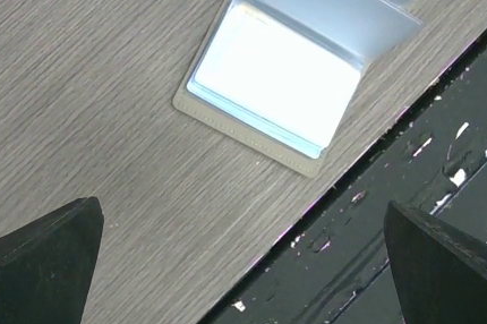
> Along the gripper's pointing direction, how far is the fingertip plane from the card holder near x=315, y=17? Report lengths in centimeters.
16.6 centimeters.
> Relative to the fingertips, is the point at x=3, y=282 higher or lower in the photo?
The point at x=3, y=282 is lower in the photo.
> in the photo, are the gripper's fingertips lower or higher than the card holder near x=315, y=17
The gripper's fingertips are lower in the photo.
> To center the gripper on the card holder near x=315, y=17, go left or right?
Should be right.
